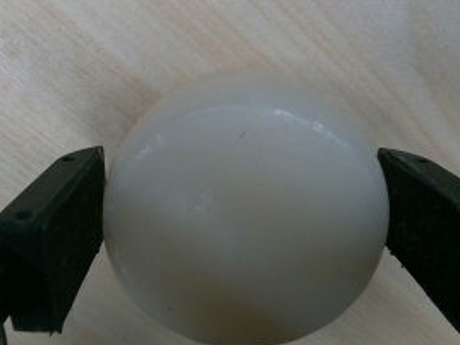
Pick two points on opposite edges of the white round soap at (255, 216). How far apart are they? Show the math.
Real size: about 5.7 cm
Edges: (117, 154), (373, 270)
Apparent size = sqrt((373 - 117)^2 + (270 - 154)^2) = 281 px
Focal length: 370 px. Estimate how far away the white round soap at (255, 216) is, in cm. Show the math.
Distance from the camera = focal length * real size / apparent size = 370 * 5.7 / 281 = 7.5 cm
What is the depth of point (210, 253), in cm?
7.4
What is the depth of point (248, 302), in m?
0.08
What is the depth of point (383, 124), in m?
0.11
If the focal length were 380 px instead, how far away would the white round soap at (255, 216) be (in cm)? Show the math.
Distance from the camera = focal length * real size / apparent size = 380 * 5.7 / 281 = 7.7 cm
